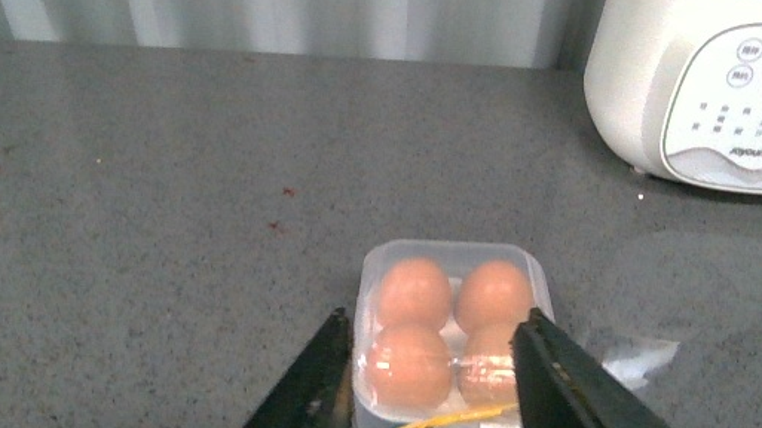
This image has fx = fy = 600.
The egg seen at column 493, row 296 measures 1.5 inches across.
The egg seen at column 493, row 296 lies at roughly 12.0 inches from the camera.
